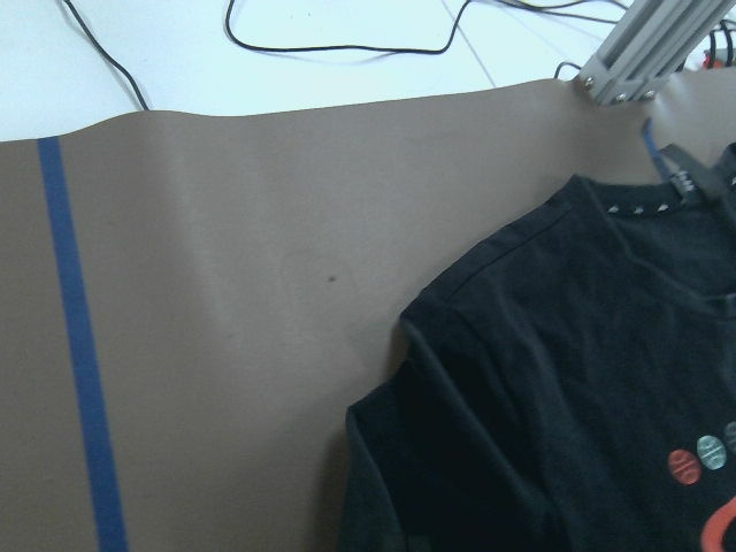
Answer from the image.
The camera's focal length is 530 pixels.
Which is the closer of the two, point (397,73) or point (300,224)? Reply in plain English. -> The nearer one is point (300,224).
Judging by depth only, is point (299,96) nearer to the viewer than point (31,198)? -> No.
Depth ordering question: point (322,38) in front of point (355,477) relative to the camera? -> No.
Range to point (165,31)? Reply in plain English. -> Point (165,31) sits about 18.9 inches away.
